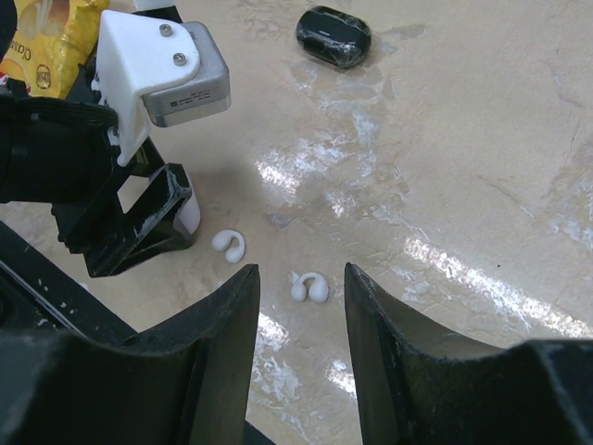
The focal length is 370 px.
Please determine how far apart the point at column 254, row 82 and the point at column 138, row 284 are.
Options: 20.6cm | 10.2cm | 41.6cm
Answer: 20.6cm
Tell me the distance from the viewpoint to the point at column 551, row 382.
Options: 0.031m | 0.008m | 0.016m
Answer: 0.031m
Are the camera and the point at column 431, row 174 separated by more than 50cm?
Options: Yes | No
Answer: No
